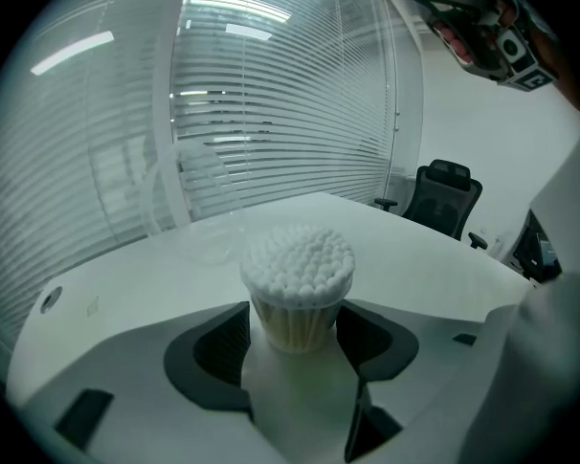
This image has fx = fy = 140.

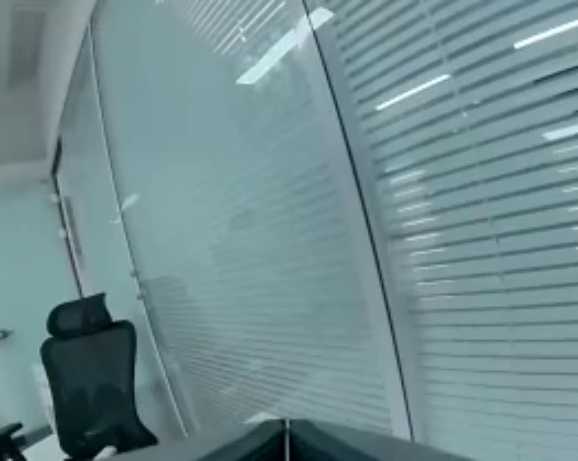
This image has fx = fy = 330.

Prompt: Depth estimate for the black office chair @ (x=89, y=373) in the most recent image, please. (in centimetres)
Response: 123

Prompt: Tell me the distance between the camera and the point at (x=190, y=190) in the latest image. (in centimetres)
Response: 83

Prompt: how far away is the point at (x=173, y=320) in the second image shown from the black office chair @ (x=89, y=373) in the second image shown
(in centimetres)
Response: 57

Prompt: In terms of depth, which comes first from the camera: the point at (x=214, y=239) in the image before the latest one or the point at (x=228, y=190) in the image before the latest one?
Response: point at (x=214, y=239) in the image before the latest one

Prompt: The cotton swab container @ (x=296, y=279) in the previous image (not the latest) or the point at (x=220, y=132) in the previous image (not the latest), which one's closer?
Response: cotton swab container @ (x=296, y=279) in the previous image (not the latest)

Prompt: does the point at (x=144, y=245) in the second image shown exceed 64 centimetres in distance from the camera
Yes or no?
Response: yes

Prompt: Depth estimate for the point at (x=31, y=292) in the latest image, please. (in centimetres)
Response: 234

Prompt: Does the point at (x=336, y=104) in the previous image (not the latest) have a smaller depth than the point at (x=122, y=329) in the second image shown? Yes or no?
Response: yes

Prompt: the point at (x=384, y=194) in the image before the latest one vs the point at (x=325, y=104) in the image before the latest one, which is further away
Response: point at (x=384, y=194) in the image before the latest one

